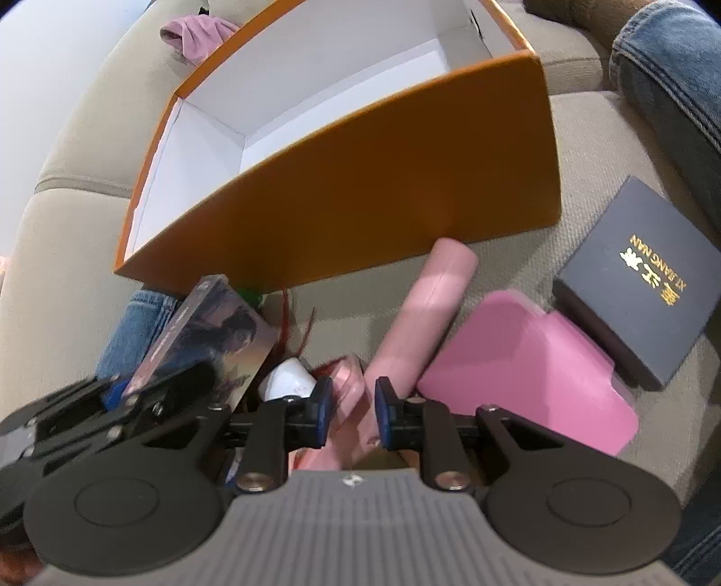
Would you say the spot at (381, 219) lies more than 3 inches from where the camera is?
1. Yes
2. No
1. Yes
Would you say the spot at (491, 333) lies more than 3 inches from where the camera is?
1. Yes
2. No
1. Yes
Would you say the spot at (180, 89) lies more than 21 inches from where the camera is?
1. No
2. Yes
1. No
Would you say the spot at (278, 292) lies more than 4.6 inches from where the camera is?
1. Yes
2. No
1. Yes
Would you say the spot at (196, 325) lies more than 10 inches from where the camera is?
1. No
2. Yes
1. No
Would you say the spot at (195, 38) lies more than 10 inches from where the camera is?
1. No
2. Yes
2. Yes
